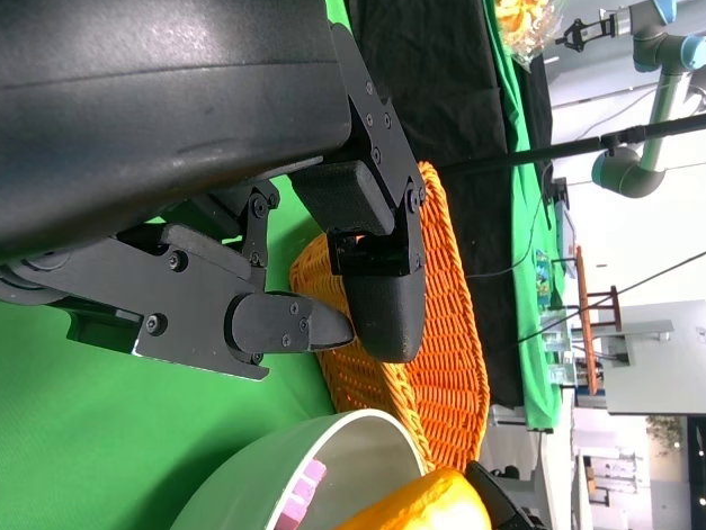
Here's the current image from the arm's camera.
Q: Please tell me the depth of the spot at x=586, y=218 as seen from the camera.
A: 185.0 centimetres
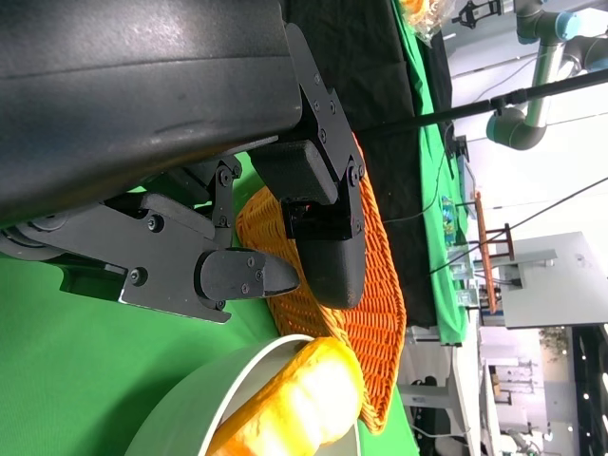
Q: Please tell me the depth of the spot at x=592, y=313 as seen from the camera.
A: 123.4 centimetres
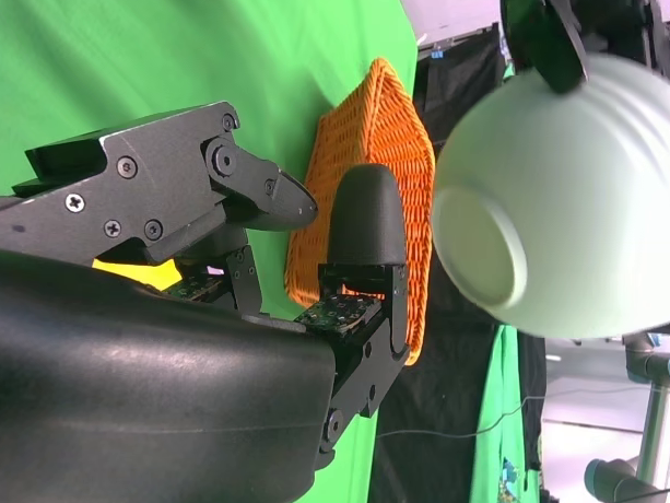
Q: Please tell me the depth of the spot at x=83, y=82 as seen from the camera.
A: 23.9 centimetres
